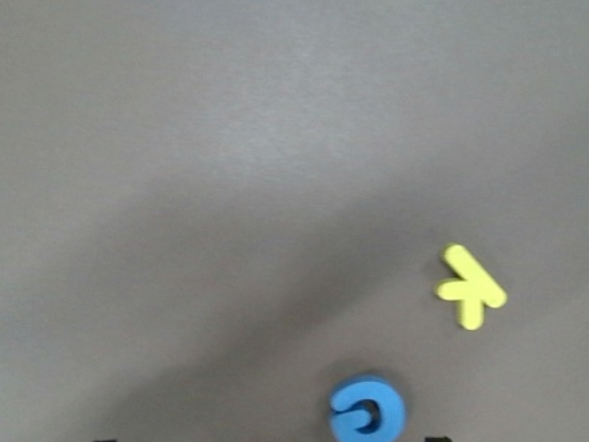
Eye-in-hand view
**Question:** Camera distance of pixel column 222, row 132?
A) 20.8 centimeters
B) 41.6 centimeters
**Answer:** A

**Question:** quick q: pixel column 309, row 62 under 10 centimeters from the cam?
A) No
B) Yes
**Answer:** A

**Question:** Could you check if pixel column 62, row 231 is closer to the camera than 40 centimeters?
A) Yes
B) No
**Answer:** A

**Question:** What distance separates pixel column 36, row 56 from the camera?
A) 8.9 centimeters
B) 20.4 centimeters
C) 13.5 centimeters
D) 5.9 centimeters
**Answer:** B

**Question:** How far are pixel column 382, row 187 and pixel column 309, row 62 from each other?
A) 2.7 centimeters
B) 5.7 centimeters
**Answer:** B

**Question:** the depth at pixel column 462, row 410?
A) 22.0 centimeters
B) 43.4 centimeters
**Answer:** A

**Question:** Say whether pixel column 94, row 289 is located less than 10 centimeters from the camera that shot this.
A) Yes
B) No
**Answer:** B

